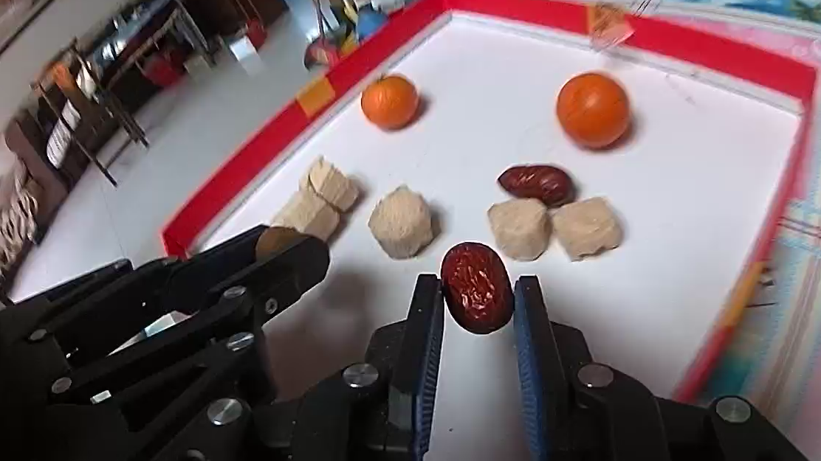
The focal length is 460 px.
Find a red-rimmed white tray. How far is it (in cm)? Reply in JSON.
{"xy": [805, 85], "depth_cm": 17.0}
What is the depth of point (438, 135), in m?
0.243
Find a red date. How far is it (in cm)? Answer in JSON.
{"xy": [537, 183], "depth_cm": 18.3}
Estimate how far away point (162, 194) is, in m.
1.986
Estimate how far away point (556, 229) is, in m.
0.167
